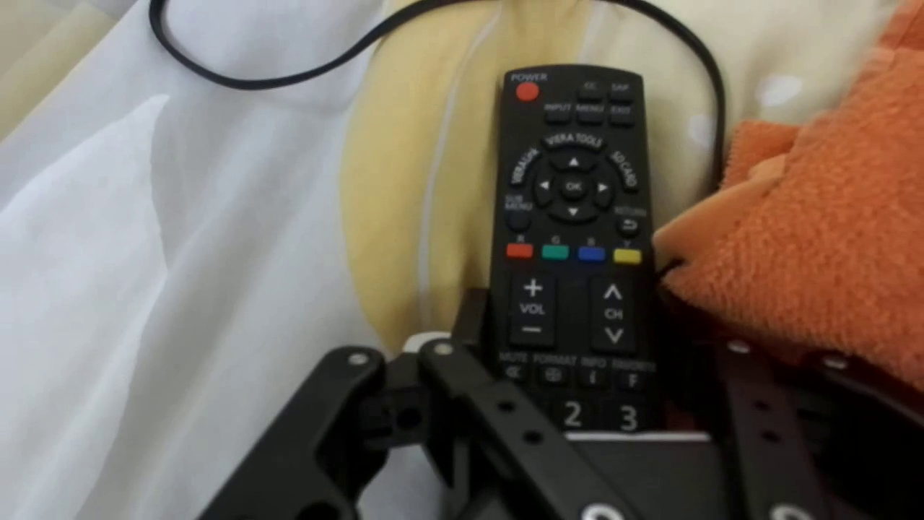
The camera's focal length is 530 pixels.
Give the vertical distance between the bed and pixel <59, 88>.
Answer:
Roughly 0.0 centimetres
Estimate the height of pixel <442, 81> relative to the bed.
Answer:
Roughly 1.6 centimetres
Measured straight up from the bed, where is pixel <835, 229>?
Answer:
Roughly 6.0 centimetres
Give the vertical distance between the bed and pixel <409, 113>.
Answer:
Roughly 1.8 centimetres
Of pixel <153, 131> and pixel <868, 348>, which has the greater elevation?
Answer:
Pixel <868, 348>
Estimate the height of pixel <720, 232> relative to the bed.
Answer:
Roughly 4.8 centimetres
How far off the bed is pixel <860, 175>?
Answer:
Roughly 6.1 centimetres
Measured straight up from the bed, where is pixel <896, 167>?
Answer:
Roughly 6.3 centimetres
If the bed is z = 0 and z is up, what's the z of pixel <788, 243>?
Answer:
Roughly 5.7 centimetres
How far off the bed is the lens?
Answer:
Roughly 15.9 centimetres
